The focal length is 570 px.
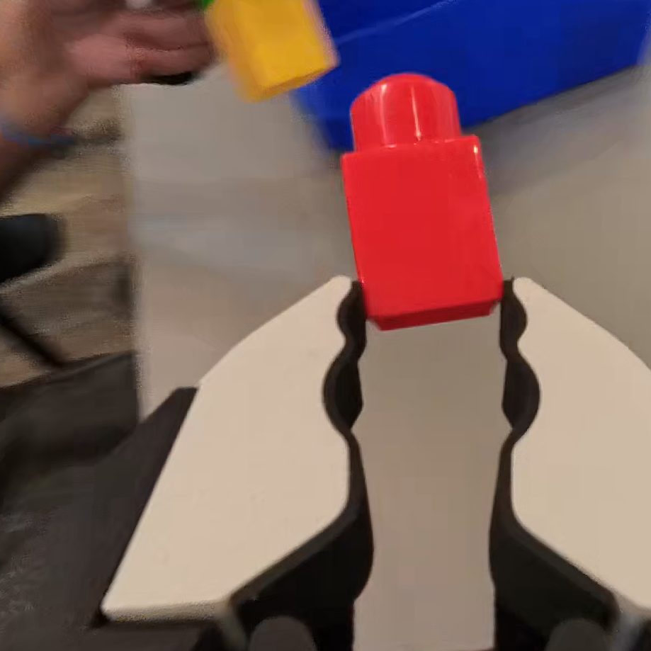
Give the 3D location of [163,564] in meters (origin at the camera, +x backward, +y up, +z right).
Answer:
(-0.071, -0.028, -0.018)

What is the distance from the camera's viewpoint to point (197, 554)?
71 millimetres

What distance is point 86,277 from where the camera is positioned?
65.76 inches

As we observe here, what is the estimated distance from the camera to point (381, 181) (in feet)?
0.416

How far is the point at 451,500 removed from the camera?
0.881 feet

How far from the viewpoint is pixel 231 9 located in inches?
8.98

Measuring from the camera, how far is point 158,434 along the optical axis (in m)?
0.090

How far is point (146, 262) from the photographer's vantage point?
445mm

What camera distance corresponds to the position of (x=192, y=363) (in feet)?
1.216

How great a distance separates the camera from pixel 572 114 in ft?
1.388

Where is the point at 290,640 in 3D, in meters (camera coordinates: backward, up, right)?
(-0.060, -0.032, -0.003)
